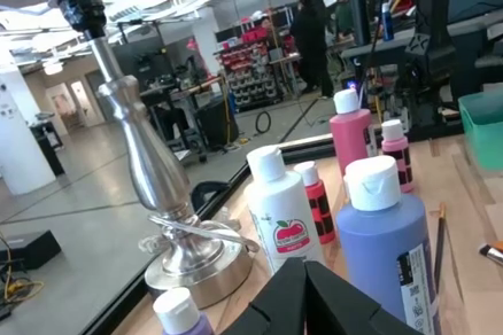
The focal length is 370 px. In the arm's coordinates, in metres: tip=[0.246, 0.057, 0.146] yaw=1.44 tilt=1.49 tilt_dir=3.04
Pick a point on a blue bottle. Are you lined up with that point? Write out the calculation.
Blue bottle: at (379, 221)
Spot straight below the gripper: below the picture
Error right in the picture ≈ 0.040 m
Error up in the picture ≈ 0.097 m
Picture right, in the arm's axes = (cos(yaw), sin(yaw)) = (cos(1.44), sin(1.44)) = (0.130, 0.991)
Picture up, in the arm's axes = (-sin(yaw), cos(yaw)) = (-0.991, 0.130)
Move = error right * picture right + error up * picture up = 0.040 * (0.130, 0.991) + 0.097 * (-0.991, 0.130) = (-0.091, 0.052) m
Target = tip + move = (0.246, 0.057) + (-0.091, 0.052) = (0.155, 0.109) m
Distance to move = sqrt((-0.091)^2 + 0.052^2) = 0.105 m
Lined up (within 0.02 m)? 0.105 >= 0.02, so no
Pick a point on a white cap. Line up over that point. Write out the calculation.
White cap: at (372, 176)
Spot straight below the gripper: below the picture
Error right in the picture ≈ 0.043 m
Error up in the picture ≈ 0.105 m
Picture right, in the arm's axes = (cos(yaw), sin(yaw)) = (cos(1.44), sin(1.44)) = (0.130, 0.991)
Picture up, in the arm's axes = (-sin(yaw), cos(yaw)) = (-0.991, 0.130)
Move = error right * picture right + error up * picture up = 0.043 * (0.130, 0.991) + 0.105 * (-0.991, 0.130) = (-0.098, 0.056) m
Target = tip + move = (0.246, 0.057) + (-0.098, 0.056) = (0.148, 0.113) m
Distance to move = sqrt((-0.098)^2 + 0.056^2) = 0.113 m
Lined up before the move (within 0.02 m)? 0.113 >= 0.02, so no
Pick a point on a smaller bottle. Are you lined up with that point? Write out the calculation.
Smaller bottle: at (188, 330)
Spot straight below the gripper: below the picture
Error right in the picture ≈ -0.124 m
Error up in the picture ≈ 0.150 m
Picture right, in the arm's axes = (cos(yaw), sin(yaw)) = (cos(1.44), sin(1.44)) = (0.130, 0.991)
Picture up, in the arm's axes = (-sin(yaw), cos(yaw)) = (-0.991, 0.130)
Move = error right * picture right + error up * picture up = -0.124 * (0.130, 0.991) + 0.150 * (-0.991, 0.130) = (-0.165, -0.103) m
Target = tip + move = (0.246, 0.057) + (-0.165, -0.103) = (0.081, -0.046) m
Distance to move = sqrt((-0.165)^2 + (-0.103)^2) = 0.195 m
Lined up (within 0.02 m)? 0.195 >= 0.02, so no
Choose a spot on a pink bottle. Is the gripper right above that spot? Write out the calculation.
Pink bottle: at (351, 121)
Spot straight below the gripper: below the picture
Error right in the picture ≈ 0.075 m
Error up in the picture ≈ 0.365 m
Picture right, in the arm's axes = (cos(yaw), sin(yaw)) = (cos(1.44), sin(1.44)) = (0.130, 0.991)
Picture up, in the arm's axes = (-sin(yaw), cos(yaw)) = (-0.991, 0.130)
Move = error right * picture right + error up * picture up = 0.075 * (0.130, 0.991) + 0.365 * (-0.991, 0.130) = (-0.352, 0.122) m
Target = tip + move = (0.246, 0.057) + (-0.352, 0.122) = (-0.106, 0.179) m
Distance to move = sqrt((-0.352)^2 + 0.122^2) = 0.373 m
Lined up (within 0.02 m)? 0.373 >= 0.02, so no
